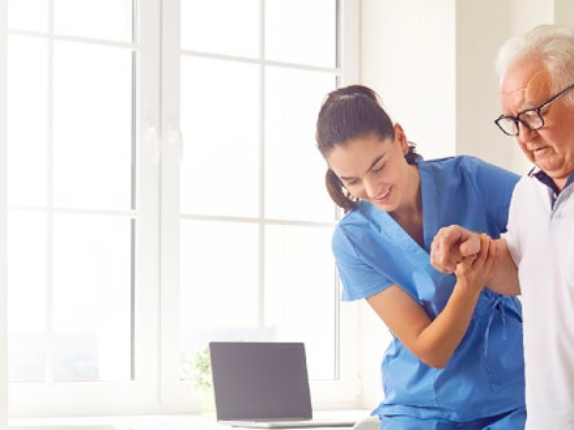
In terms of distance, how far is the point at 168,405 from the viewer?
4.10 metres

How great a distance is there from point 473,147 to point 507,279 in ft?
7.29

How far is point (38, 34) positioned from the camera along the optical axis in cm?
400

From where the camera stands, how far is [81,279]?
4.03 metres

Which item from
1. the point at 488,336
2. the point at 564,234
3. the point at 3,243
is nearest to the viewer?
the point at 564,234

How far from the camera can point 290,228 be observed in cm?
445

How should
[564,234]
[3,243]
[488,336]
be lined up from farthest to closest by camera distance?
[3,243], [488,336], [564,234]

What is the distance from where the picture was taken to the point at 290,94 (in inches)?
177

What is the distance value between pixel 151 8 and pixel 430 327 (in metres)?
2.21

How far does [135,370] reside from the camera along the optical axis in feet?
13.4

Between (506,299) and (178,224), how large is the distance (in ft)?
6.38

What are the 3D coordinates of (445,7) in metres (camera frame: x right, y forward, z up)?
(0.51, 4.24, 0.67)

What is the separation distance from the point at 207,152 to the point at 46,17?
26.4 inches

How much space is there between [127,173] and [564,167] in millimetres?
2483

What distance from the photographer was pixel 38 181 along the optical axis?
3.99m

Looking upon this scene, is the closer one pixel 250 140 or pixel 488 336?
pixel 488 336

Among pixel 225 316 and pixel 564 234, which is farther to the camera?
pixel 225 316

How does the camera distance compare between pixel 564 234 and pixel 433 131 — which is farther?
pixel 433 131

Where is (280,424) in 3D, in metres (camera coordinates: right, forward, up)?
(-0.02, 3.58, -0.57)

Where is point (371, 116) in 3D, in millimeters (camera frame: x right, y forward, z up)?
(153, 2359, 177)

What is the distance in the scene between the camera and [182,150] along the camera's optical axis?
418 centimetres

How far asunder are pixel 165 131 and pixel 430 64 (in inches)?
35.3

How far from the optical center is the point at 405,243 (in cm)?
239
